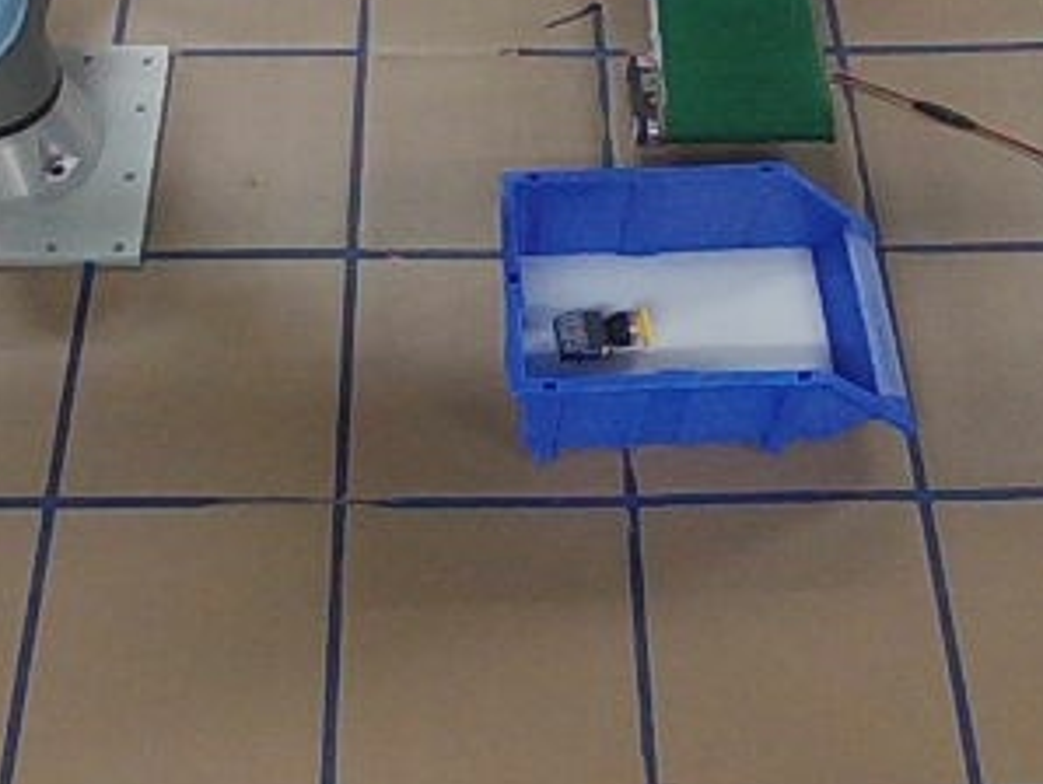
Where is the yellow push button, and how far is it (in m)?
(579, 334), 1.073 m
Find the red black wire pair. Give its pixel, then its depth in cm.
(915, 103), 125.8 cm
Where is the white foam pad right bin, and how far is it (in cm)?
(715, 313), 109.8 cm
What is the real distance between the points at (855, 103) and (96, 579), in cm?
82.4
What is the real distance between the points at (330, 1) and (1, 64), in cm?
38.0
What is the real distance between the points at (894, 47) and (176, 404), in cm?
78.2
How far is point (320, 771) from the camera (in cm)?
95.6
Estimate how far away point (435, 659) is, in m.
0.998
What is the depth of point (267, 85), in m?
1.277
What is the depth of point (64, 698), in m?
0.985
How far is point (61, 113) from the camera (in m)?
1.163
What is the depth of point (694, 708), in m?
0.977
